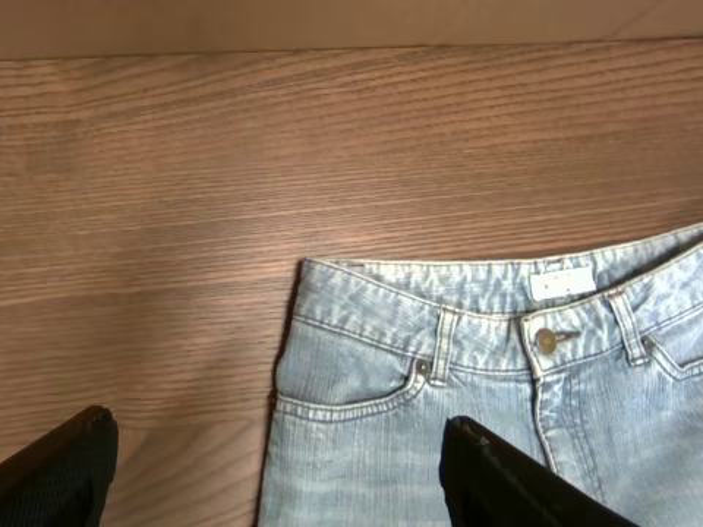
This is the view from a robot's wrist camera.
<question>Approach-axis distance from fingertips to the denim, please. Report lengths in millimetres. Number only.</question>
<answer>197</answer>
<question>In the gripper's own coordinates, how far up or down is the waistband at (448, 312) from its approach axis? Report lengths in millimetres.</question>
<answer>down by 105</answer>
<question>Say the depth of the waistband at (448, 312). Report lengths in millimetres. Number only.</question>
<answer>334</answer>
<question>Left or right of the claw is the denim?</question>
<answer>right</answer>
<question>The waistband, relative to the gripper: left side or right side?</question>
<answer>right</answer>
